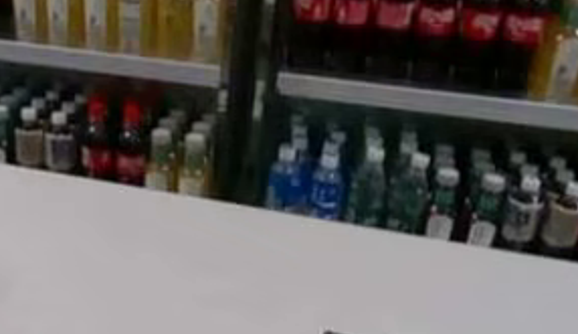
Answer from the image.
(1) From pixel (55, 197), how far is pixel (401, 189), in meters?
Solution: The estimated distance from pixel (401, 189) to pixel (55, 197) is 0.855 meters.
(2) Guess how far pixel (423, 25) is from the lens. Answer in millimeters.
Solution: From the viewpoint of this photo, pixel (423, 25) is 1225 millimeters away.
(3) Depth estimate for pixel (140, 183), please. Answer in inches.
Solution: The range from the camera to pixel (140, 183) is 53.2 inches.
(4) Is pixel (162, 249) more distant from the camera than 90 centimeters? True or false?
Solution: False.
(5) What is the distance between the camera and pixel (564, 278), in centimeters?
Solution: Pixel (564, 278) is at a depth of 53.3 centimeters.
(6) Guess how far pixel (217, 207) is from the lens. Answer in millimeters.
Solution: From the lens, pixel (217, 207) is about 564 millimeters away.
